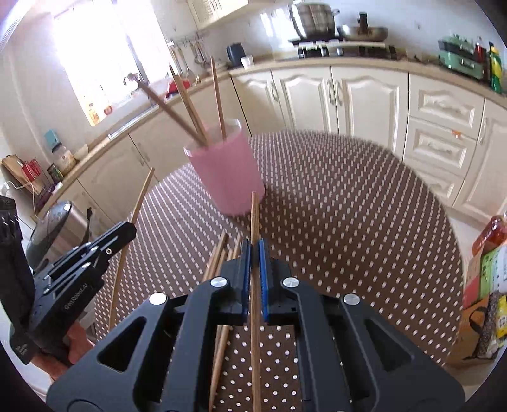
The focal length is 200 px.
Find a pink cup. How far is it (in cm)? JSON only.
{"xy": [226, 168], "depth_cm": 23.1}
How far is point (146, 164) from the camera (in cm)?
111.8
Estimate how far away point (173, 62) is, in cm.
143.6
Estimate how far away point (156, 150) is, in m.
1.133
